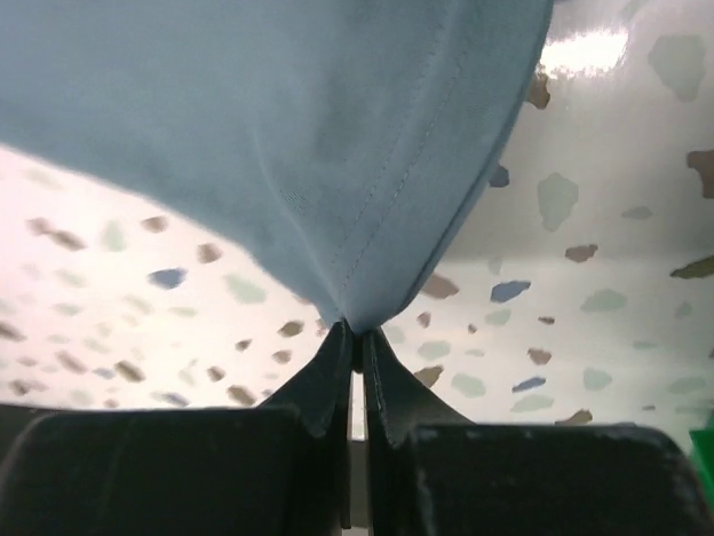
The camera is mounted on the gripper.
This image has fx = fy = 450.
Prompt: Camera-to-surface at (188,322) range? Tell me briefly.
Response: 22.5 cm.

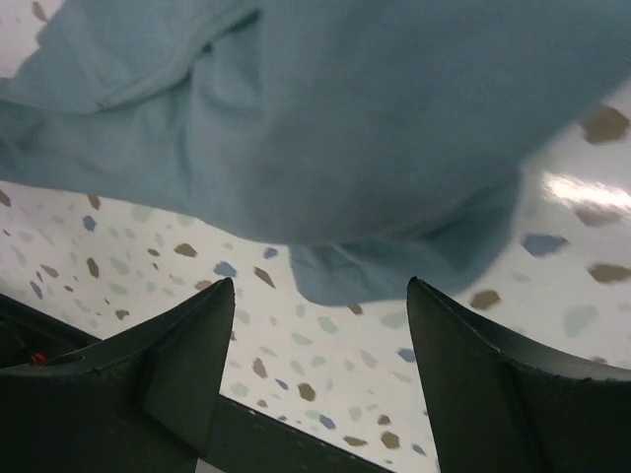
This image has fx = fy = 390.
Prompt: Camera-to-surface at (133,406) range? Tell me briefly.
Response: 7.1 cm.

